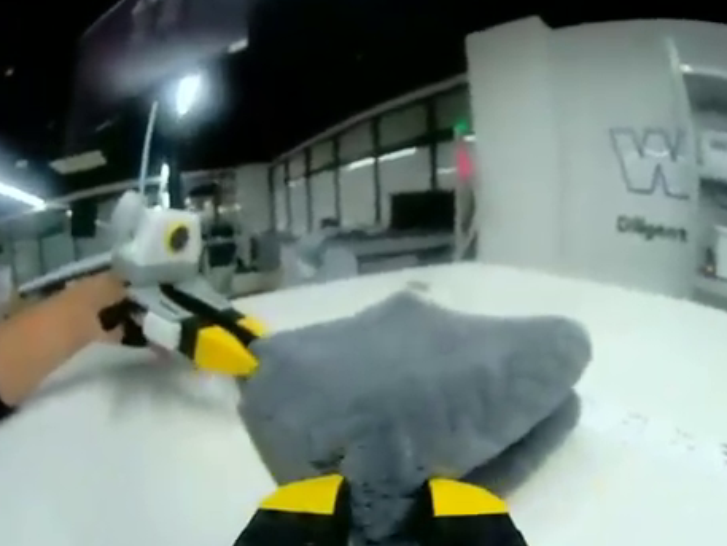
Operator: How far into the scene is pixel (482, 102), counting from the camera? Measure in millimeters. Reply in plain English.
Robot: Pixel (482, 102) is at a depth of 2486mm.
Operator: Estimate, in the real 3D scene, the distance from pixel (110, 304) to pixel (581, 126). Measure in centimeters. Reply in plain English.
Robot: The direct distance between pixel (110, 304) and pixel (581, 126) works out to 288.5cm.
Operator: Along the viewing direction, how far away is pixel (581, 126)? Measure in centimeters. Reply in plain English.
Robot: Pixel (581, 126) appears at a camera distance of 205.3cm.
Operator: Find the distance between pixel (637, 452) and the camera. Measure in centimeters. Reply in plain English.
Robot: The camera is separated from pixel (637, 452) by 13.5cm.
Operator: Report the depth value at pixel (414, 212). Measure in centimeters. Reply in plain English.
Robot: Pixel (414, 212) is at a depth of 356.3cm.
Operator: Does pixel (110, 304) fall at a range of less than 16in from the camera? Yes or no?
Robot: Yes.
